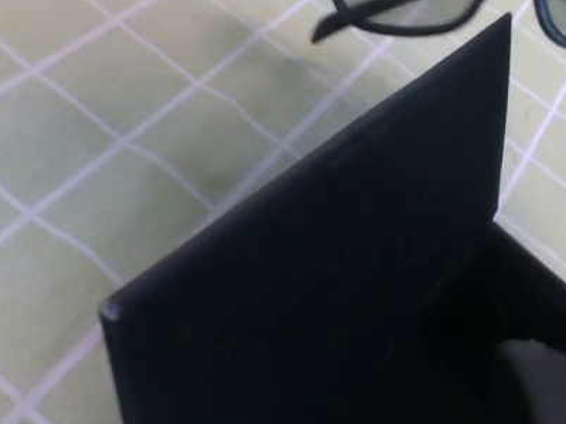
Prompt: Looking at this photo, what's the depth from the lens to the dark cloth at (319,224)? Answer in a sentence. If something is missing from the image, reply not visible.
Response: not visible

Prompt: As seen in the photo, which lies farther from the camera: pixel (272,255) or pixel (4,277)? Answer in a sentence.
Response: Looking at pixel (272,255) and pixel (4,277), the one further back is pixel (4,277).

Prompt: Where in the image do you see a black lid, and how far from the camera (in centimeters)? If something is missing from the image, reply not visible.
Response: (320,327), 20.2 cm

